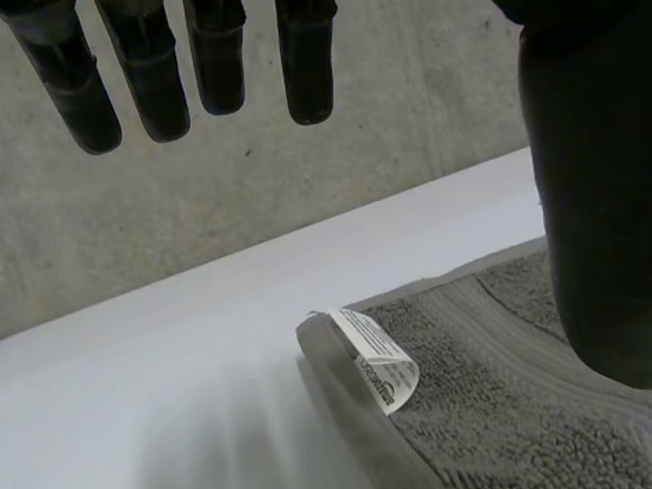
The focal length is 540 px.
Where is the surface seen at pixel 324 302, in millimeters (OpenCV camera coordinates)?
(-1, 42, 393)

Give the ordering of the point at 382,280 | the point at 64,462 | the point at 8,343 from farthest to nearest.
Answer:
1. the point at 8,343
2. the point at 382,280
3. the point at 64,462

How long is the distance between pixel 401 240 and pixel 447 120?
9.22 inches

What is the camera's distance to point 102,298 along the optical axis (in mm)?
584

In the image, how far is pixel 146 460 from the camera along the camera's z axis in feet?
0.862

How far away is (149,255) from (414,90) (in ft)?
1.152

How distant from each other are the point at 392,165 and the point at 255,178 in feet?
0.527

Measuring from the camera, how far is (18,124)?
1.747 ft

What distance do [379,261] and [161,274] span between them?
273 millimetres

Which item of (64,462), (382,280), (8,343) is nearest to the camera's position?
(64,462)

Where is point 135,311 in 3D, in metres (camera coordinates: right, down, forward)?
(-0.180, 0.064, 0.506)

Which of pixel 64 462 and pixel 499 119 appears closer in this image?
pixel 64 462

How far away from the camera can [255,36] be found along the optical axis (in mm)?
573

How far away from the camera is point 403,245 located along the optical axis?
1.520 feet

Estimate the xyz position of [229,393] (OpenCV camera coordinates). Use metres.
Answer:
(-0.055, 0.085, 0.303)

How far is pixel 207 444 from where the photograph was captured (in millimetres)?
263

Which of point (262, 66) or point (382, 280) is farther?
point (262, 66)

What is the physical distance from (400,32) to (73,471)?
53.4 cm

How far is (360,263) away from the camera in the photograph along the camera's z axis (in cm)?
44.9

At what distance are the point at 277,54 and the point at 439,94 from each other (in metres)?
0.192

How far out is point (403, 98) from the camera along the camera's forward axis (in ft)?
2.058

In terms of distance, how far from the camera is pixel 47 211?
1.819 ft

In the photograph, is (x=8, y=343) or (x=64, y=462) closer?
(x=64, y=462)
